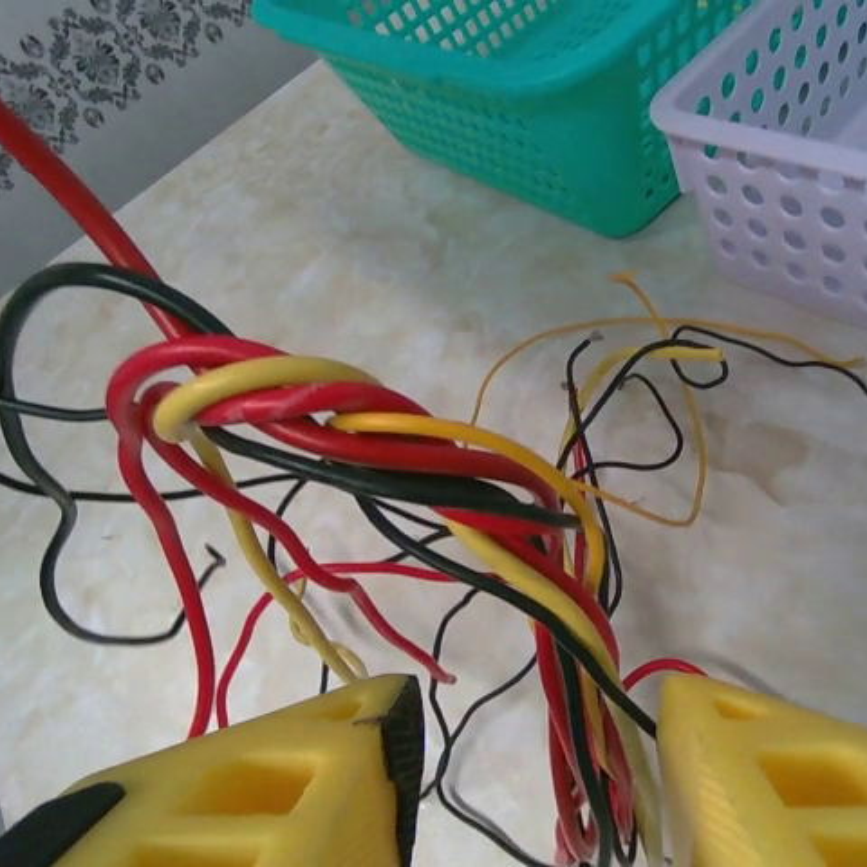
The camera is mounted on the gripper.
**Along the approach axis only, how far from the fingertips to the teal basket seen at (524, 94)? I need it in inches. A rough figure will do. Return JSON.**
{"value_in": 7}

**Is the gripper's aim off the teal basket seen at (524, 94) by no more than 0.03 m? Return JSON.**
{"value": false}

